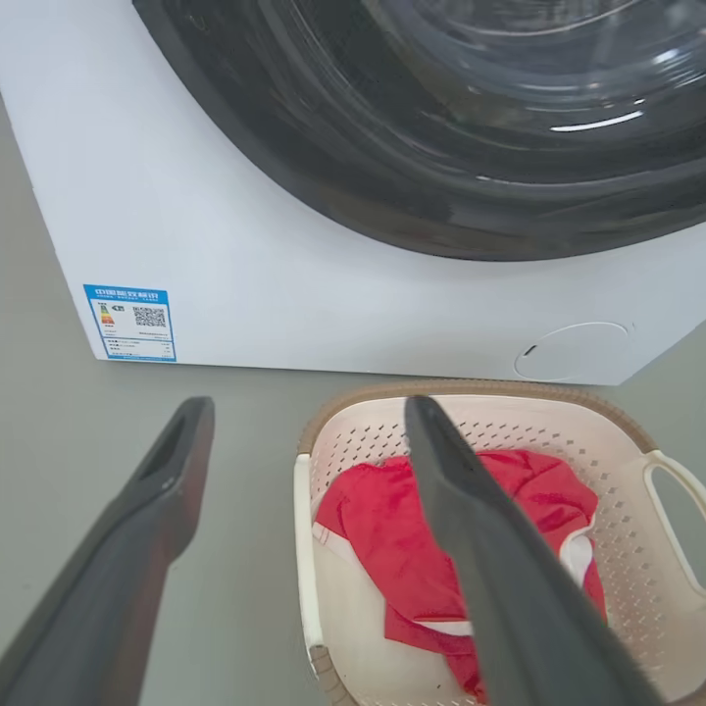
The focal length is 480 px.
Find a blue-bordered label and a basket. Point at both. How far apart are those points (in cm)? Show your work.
Blue-bordered label: pixel (128, 310), depth: about 45.3 cm
Basket: pixel (674, 619), depth: about 35.3 cm
Offset across the image: about 51.1 cm
Depth offset = 45.3 - 35.3 = 10.0 cm
Total distance = sqrt(offset across the image^2 + depth offset^2) = sqrt(51.1^2 + 10.0^2) = 52.1 cm
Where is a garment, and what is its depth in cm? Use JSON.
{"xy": [369, 521], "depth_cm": 45.3}
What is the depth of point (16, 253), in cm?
61.2
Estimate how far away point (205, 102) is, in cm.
27.8
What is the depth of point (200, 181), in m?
0.346
